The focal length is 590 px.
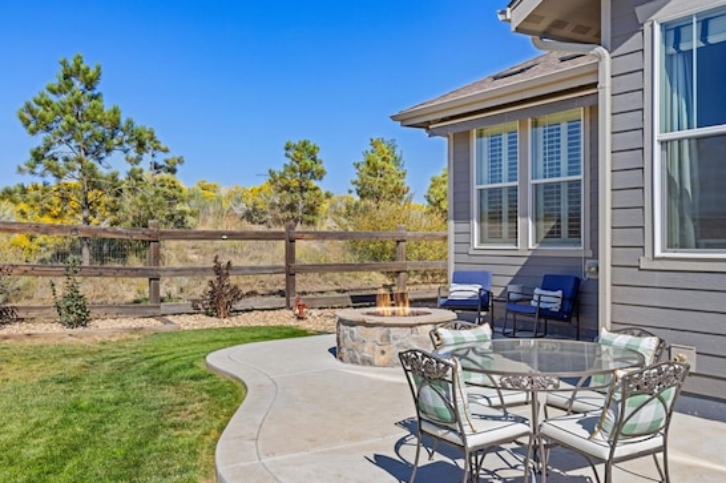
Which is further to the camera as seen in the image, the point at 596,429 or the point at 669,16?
the point at 669,16

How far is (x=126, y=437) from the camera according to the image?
4.09m

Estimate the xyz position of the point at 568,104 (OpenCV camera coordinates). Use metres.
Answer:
(2.41, -1.61, 7.03)

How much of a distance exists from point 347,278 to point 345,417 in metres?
9.68

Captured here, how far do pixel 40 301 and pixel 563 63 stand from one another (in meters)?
9.00

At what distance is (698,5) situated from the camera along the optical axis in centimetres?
426

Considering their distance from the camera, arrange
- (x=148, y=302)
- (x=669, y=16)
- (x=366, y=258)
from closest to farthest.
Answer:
(x=669, y=16) → (x=148, y=302) → (x=366, y=258)

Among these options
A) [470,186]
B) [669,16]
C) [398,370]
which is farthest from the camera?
[470,186]

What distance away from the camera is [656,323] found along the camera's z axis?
15.0ft

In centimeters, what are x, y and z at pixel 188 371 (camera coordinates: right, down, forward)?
(-180, 134, 603)

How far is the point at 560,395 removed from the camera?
449 centimetres

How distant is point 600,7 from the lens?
5.47m

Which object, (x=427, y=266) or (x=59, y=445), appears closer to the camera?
(x=59, y=445)

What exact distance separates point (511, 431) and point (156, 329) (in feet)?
23.1

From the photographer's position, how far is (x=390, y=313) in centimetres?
648

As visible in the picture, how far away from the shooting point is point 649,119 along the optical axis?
14.9ft

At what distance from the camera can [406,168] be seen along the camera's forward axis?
2286 centimetres

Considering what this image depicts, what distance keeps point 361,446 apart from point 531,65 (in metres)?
6.69

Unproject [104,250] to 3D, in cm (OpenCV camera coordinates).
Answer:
(-472, 17, 1068)

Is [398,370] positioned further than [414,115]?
No

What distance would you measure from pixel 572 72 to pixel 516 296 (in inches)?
112

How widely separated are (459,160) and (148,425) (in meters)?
5.76

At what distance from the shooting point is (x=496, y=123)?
311 inches
